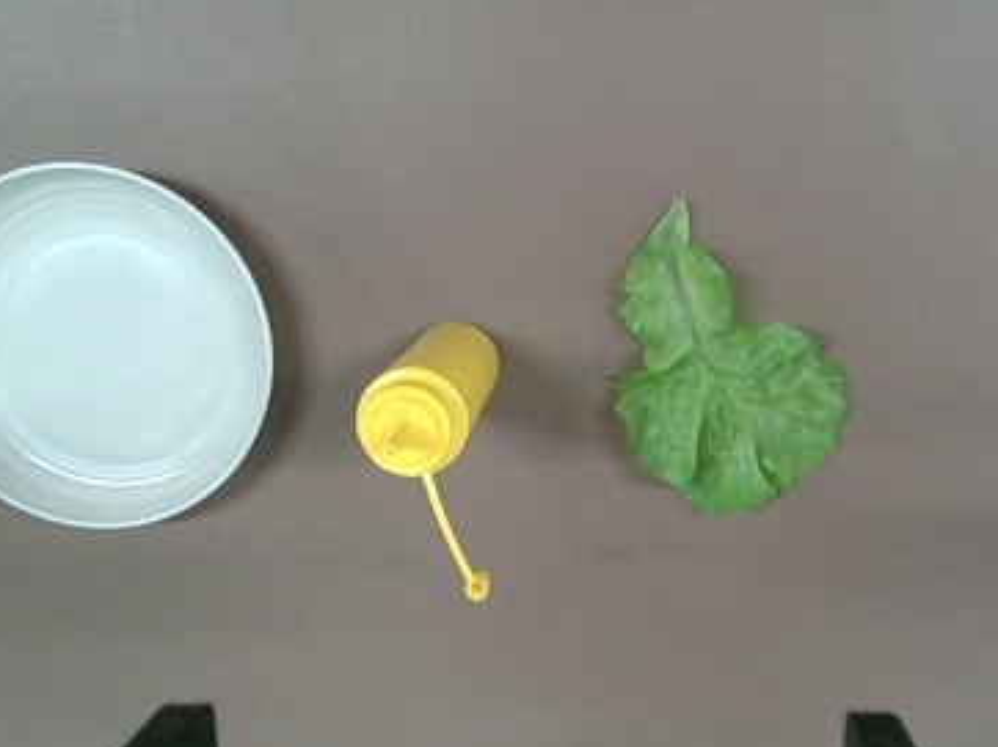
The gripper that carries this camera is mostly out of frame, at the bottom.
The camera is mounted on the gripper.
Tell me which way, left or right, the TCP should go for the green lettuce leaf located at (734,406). Right.
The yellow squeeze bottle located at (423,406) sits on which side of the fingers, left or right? Left.
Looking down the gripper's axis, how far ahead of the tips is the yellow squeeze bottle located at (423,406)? 27.7 centimetres.
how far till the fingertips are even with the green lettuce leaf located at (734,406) 41.2 centimetres.
